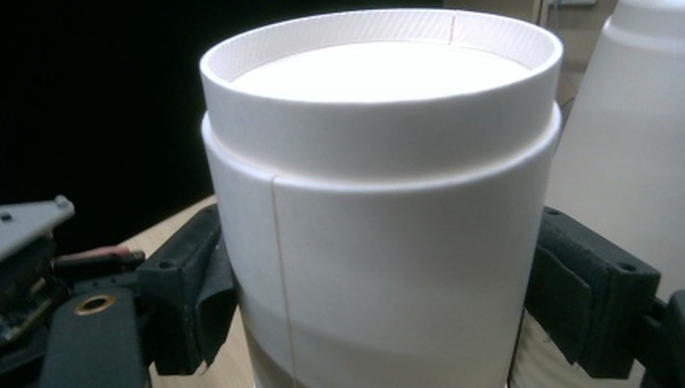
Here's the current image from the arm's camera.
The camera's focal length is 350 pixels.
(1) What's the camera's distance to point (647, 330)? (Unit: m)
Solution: Around 0.061 m.
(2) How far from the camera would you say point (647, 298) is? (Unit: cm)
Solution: Around 6.1 cm.
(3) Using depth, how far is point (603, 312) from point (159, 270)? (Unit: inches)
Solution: Around 3.2 in.
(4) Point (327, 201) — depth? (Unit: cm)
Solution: Around 4.6 cm.
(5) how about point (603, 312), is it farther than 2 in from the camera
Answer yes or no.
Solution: Yes.
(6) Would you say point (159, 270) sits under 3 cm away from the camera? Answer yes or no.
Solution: No.
